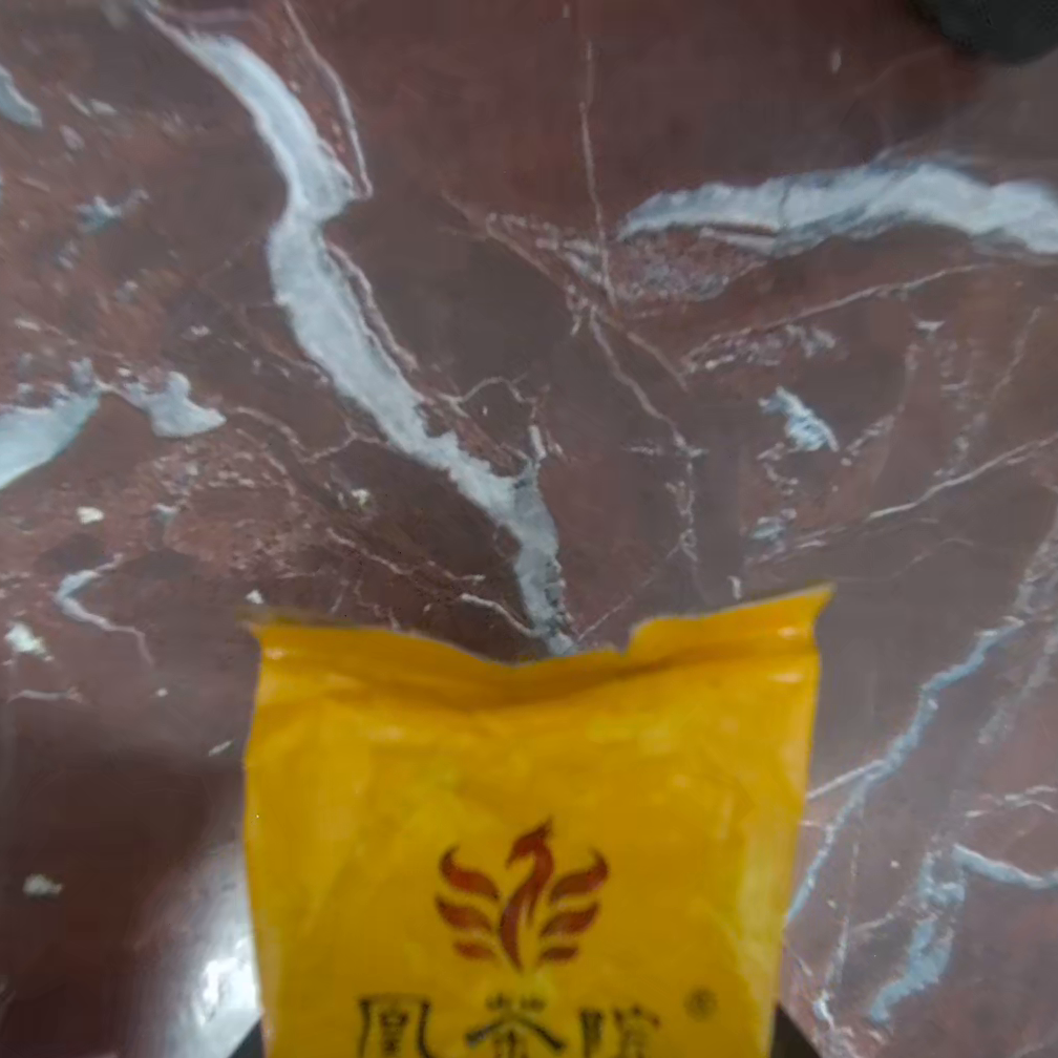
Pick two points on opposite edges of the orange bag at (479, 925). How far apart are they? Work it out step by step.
Actual size ≈ 5.1 cm
Edges: (256, 925), (782, 925)
Apparent size = 782 - 256 = 526 px
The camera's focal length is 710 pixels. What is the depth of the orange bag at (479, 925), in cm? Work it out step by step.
Depth = focal length × actual size / apparent size = 710 × 5.1 / 526 = 6.9 cm
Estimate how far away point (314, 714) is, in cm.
6.8
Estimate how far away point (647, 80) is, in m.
0.116
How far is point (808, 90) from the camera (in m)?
0.120
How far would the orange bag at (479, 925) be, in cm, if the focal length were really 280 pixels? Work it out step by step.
Depth = focal length × actual size / apparent size = 280 × 5.1 / 526 = 2.7 cm
